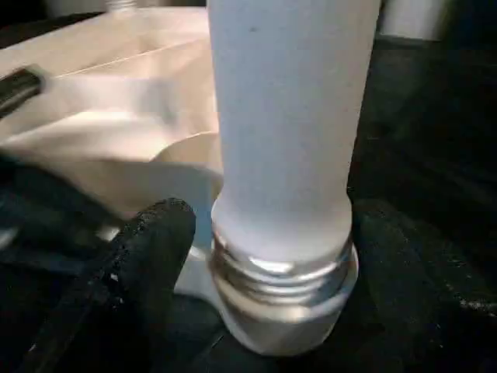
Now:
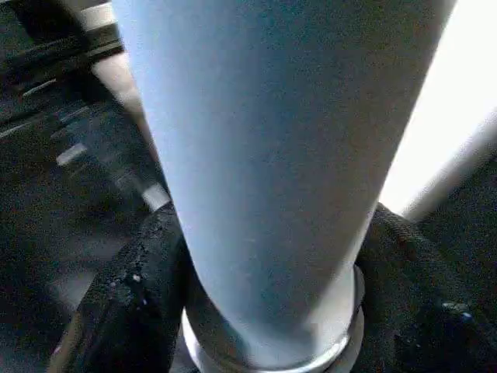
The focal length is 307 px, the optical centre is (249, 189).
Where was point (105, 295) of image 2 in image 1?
on the gripper
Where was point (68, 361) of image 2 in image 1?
on the gripper
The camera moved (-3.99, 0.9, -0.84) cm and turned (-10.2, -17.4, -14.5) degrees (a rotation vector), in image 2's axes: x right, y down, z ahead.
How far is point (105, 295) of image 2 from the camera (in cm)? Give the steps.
Same point in image 1: it moves with the camera, so can't triangulate
Depth by eye ~ 6.0 cm
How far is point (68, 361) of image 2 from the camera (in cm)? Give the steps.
Same point in image 1: it moves with the camera, so can't triangulate
Depth by eye ~ 5.2 cm
